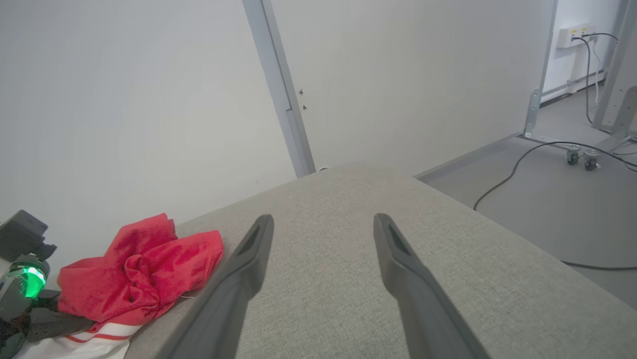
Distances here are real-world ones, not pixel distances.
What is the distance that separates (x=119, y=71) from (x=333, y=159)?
0.56 m

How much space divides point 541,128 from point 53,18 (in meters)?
1.66

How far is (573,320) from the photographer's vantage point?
175 mm

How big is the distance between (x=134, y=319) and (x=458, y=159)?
1092 mm

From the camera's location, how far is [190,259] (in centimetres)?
27.1

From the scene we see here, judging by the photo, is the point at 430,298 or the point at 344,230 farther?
the point at 344,230

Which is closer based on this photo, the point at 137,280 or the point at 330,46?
the point at 137,280

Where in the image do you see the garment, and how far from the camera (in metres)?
[139, 279], 0.234 metres

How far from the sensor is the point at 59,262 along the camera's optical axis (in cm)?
51.5

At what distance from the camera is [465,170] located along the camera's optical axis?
1.03 metres

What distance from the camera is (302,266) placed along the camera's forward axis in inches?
10.69

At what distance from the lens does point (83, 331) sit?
0.21m

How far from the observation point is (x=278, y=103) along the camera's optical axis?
1.975 feet

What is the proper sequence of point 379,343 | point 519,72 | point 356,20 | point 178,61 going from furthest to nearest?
point 519,72
point 356,20
point 178,61
point 379,343

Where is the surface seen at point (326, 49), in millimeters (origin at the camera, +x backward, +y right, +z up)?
(-647, 25, 339)

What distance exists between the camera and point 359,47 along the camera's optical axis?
0.68 m

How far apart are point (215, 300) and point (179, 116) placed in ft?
1.81

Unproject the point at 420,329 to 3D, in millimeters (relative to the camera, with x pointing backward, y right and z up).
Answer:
(-65, 28, -41)
